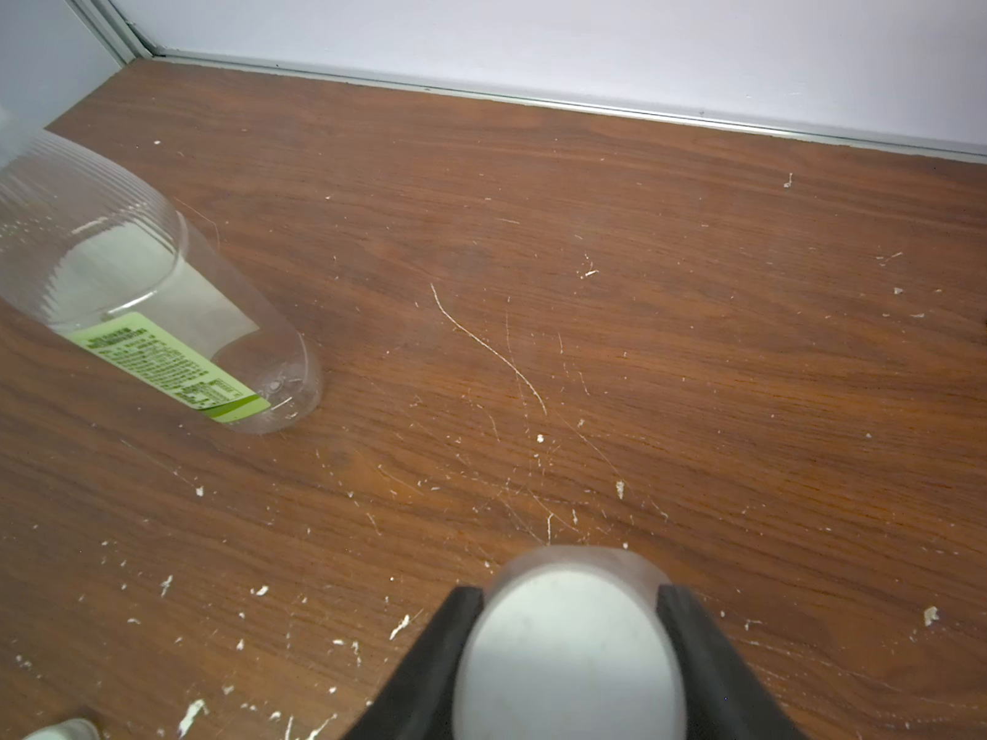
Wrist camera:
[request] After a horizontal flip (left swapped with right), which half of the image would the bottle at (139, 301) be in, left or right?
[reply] Right.
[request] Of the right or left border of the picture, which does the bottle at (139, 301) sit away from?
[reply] Right.
